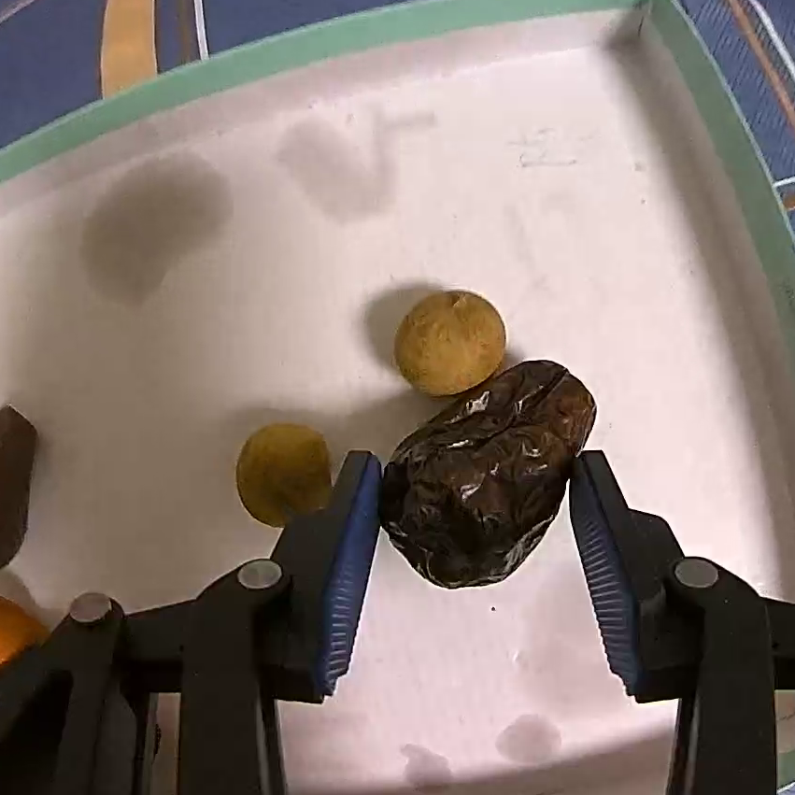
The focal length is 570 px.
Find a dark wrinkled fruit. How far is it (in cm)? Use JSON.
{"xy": [475, 485], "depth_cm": 10.9}
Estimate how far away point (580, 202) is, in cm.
16.0
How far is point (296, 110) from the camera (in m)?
0.171
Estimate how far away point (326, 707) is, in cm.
12.7
